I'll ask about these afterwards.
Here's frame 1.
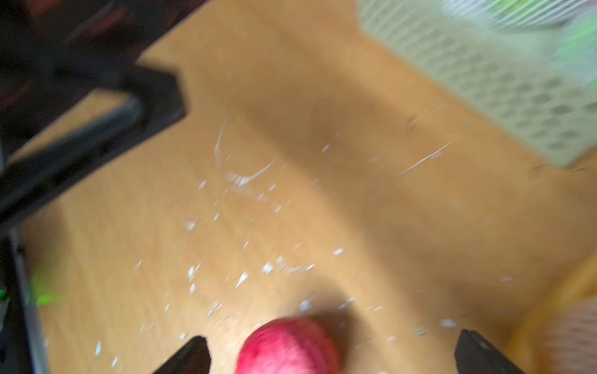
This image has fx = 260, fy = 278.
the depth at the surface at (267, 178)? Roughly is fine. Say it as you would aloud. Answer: Thirty centimetres.
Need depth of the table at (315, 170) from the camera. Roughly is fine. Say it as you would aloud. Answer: Twenty-eight centimetres.
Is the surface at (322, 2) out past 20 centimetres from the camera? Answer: Yes.
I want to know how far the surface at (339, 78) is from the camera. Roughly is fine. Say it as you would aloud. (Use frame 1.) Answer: Thirty-two centimetres.
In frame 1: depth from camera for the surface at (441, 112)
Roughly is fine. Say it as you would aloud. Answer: Twenty-six centimetres.
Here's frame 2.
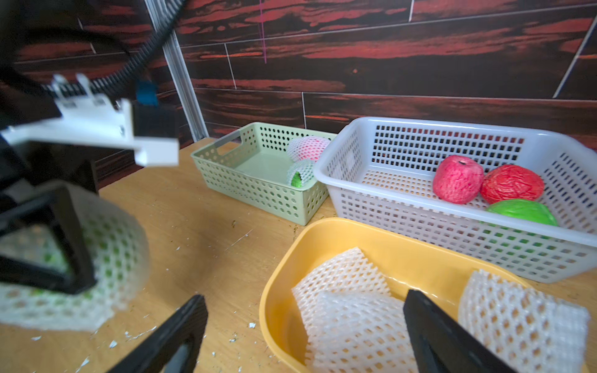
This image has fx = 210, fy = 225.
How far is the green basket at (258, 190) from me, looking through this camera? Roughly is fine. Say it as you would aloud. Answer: Thirty-nine centimetres.
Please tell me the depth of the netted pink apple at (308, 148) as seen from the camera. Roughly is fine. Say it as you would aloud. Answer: Forty-five centimetres.
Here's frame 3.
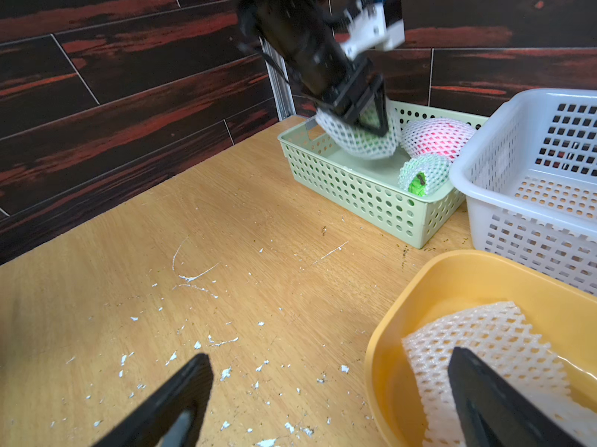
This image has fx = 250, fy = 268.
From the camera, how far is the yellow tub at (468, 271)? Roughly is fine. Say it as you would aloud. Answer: Twenty-one centimetres.
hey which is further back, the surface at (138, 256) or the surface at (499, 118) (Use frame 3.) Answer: The surface at (138, 256).
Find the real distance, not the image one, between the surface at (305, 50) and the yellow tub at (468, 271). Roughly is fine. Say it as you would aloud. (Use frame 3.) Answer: Twenty-six centimetres.
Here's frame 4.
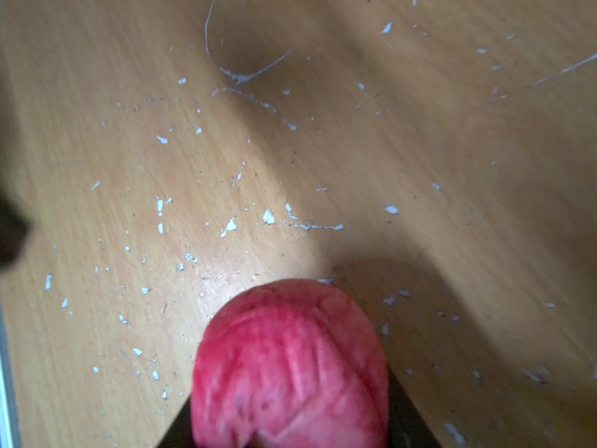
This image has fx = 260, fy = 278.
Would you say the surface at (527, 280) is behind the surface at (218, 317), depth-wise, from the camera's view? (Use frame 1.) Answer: No.
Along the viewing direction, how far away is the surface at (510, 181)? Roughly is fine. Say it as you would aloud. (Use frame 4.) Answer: Thirteen centimetres.
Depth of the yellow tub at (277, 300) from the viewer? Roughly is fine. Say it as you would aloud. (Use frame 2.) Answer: Twenty-two centimetres.
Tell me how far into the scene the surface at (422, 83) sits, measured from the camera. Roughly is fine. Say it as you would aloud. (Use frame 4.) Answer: Fifteen centimetres.
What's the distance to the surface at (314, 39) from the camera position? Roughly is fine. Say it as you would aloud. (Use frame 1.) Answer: Thirty-six centimetres.
